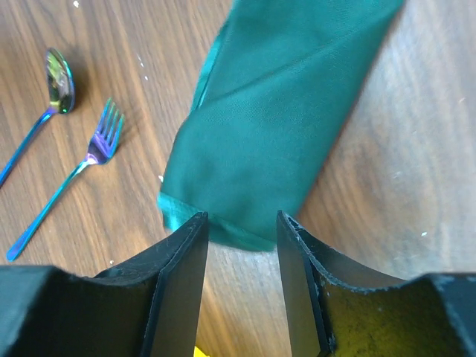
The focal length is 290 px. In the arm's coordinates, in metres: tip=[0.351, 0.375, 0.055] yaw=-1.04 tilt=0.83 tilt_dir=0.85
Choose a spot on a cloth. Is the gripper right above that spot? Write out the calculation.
Cloth: at (288, 62)
Going straight down, the gripper lands at: (246, 215)
Error right in the picture ≈ 0.017 m
Error up in the picture ≈ 0.083 m
Picture right, in the arm's axes = (cos(yaw), sin(yaw)) = (cos(-1.04), sin(-1.04)) = (0.506, -0.862)
Picture up, in the arm's axes = (-sin(yaw), cos(yaw)) = (0.862, 0.506)
Move = error right · picture right + error up · picture up = 0.017 · (0.506, -0.862) + 0.083 · (0.862, 0.506) = (0.080, 0.027) m
New position = tip + move = (0.351, 0.375) + (0.080, 0.027) = (0.431, 0.402) m
Length of the move = √(0.080² + 0.027²) = 0.084 m
Lined up (within 0.02 m)? 0.084 ≥ 0.02, so no
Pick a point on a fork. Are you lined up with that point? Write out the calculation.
Fork: at (103, 144)
Going straight down, the gripper lands at: (246, 215)
Error right in the picture ≈ -0.126 m
Error up in the picture ≈ 0.039 m
Picture right, in the arm's axes = (cos(yaw), sin(yaw)) = (cos(-1.04), sin(-1.04)) = (0.506, -0.862)
Picture up, in the arm's axes = (-sin(yaw), cos(yaw)) = (0.862, 0.506)
Move = error right · picture right + error up · picture up = -0.126 · (0.506, -0.862) + 0.039 · (0.862, 0.506) = (-0.030, 0.128) m
New position = tip + move = (0.351, 0.375) + (-0.030, 0.128) = (0.321, 0.503) m
Length of the move = √((-0.030)² + 0.128²) = 0.131 m
Lined up (within 0.02 m)? 0.131 ≥ 0.02, so no
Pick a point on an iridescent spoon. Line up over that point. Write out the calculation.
Iridescent spoon: at (58, 72)
Going straight down, the gripper lands at: (246, 215)
Error right in the picture ≈ -0.153 m
Error up in the picture ≈ 0.092 m
Picture right, in the arm's axes = (cos(yaw), sin(yaw)) = (cos(-1.04), sin(-1.04)) = (0.506, -0.862)
Picture up, in the arm's axes = (-sin(yaw), cos(yaw)) = (0.862, 0.506)
Move = error right · picture right + error up · picture up = -0.153 · (0.506, -0.862) + 0.092 · (0.862, 0.506) = (0.002, 0.178) m
New position = tip + move = (0.351, 0.375) + (0.002, 0.178) = (0.353, 0.553) m
Length of the move = √(0.002² + 0.178²) = 0.178 m
Already lined up (within 0.02 m)? 0.178 ≥ 0.02, so no
